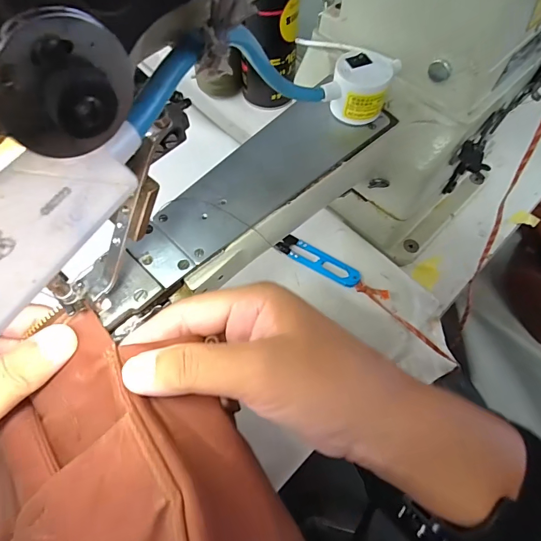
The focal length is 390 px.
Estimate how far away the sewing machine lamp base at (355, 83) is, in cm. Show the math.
Edge pixels: (373, 51), (342, 122)
Real span: about 5.1 cm
Apparent span = sqrt((373 - 342)^2 + (122 - 51)^2) = 77 px
Depth = focal length * real span / apparent span = 390 * 5.1 / 77 = 25.8 cm
